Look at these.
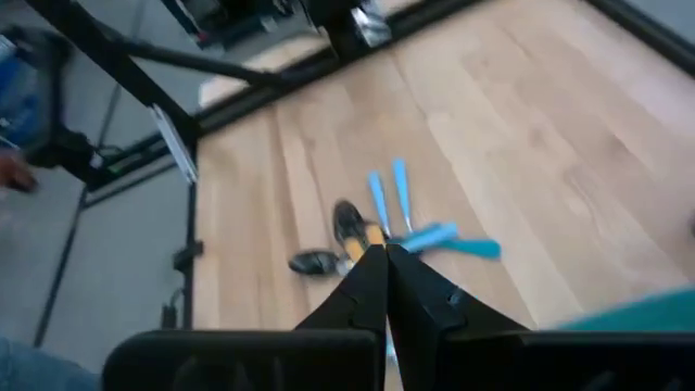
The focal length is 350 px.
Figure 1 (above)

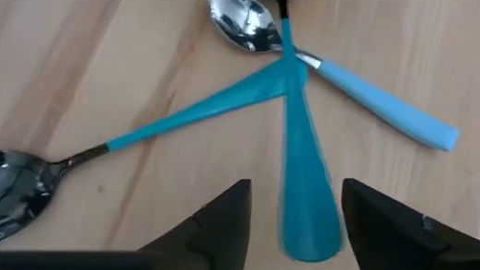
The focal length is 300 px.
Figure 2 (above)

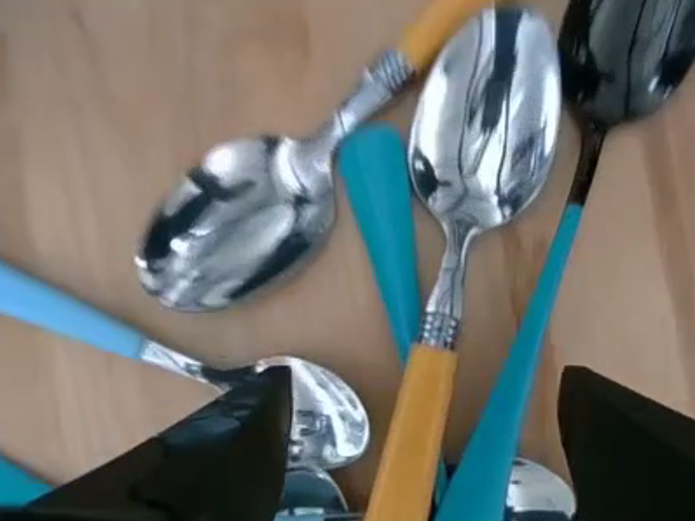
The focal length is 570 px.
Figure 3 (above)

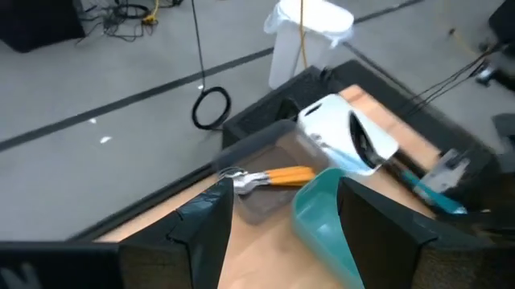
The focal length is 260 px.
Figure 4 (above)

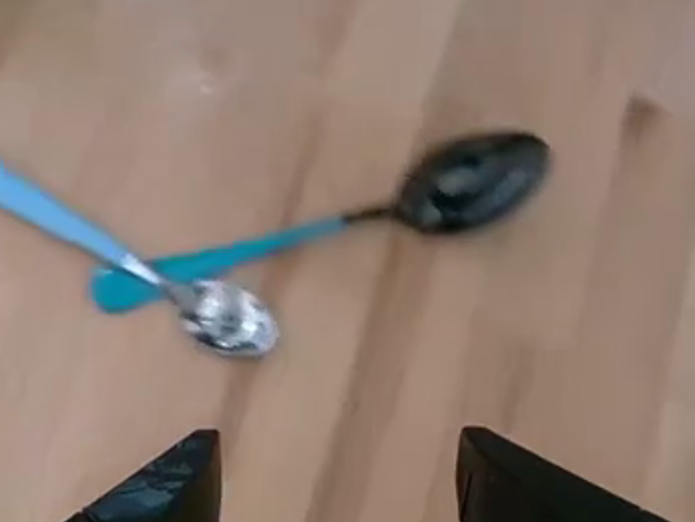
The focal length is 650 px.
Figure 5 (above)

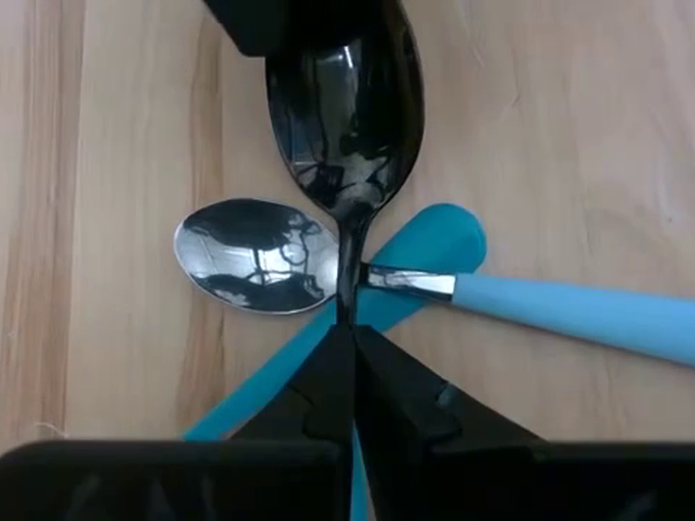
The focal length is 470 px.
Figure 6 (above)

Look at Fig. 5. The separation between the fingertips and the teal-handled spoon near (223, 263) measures 18 centimetres.
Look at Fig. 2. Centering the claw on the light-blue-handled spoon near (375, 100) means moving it 5 centimetres to the right and 2 centimetres up.
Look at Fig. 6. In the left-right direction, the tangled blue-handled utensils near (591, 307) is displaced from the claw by 6 centimetres to the right.
